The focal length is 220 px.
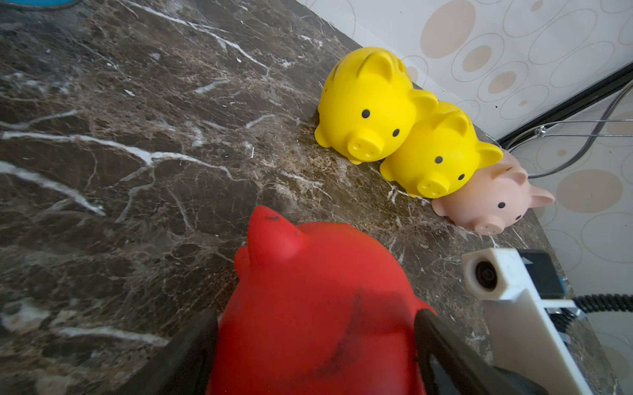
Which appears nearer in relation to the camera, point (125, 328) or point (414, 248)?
point (125, 328)

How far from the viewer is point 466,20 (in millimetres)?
459

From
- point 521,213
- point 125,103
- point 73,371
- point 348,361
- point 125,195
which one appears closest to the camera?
point 348,361

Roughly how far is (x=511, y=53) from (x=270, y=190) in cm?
65.5

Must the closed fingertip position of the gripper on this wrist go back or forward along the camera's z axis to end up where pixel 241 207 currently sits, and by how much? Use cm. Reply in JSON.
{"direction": "forward", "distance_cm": 9.1}

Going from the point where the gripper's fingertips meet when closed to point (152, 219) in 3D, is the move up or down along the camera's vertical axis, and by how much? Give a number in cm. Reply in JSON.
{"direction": "up", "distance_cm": 3.6}

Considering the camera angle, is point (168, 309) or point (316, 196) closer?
point (168, 309)

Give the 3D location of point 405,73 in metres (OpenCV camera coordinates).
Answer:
(0.089, -0.113, 0.217)

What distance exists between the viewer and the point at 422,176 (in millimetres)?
252

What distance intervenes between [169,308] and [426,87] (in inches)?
26.41

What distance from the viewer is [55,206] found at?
13.0cm

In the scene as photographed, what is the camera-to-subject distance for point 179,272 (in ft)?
0.481

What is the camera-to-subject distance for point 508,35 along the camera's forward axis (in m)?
0.481

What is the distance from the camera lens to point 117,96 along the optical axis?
173mm

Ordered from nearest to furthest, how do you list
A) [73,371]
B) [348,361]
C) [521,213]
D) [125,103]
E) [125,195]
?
1. [348,361]
2. [73,371]
3. [125,195]
4. [125,103]
5. [521,213]

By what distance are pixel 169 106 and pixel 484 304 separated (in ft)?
0.967

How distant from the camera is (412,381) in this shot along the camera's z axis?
8.2 centimetres

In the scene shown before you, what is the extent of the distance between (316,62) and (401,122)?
0.200 metres

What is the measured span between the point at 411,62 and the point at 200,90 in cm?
50.5

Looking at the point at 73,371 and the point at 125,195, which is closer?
the point at 73,371

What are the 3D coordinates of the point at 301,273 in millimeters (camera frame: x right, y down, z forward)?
(-5, 30, 93)

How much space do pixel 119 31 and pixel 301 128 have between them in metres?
0.183

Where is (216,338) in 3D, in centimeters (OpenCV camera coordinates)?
(-4.2, 5.7, 9.5)

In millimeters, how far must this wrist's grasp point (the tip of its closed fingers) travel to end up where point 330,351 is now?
18

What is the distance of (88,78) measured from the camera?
0.550ft

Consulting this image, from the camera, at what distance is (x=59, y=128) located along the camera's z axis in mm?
146

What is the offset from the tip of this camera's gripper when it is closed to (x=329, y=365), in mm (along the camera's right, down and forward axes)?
(5, 4, -19)
